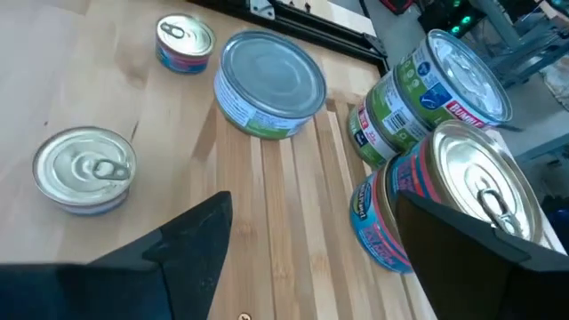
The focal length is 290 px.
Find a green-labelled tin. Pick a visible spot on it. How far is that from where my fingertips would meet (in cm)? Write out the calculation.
Where the fingertips would meet: at (309, 209), depth ~ 10.9 cm
Green-labelled tin: at (449, 84), depth ~ 18.6 cm
Ahead = object depth - fingertip depth = 18.6 - 10.9 = 7.7 cm
Right of the fingertips ~ 9.8 cm
Down from the fingertips ~ -6.7 cm
Straight-line distance = sqrt(ahead**2 + right**2 + down**2) = sqrt(7.7**2 + 9.8**2 + (-6.7)**2) = 14.1 cm
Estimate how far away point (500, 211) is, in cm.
16.2
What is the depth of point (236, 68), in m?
0.208
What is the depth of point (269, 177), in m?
0.211
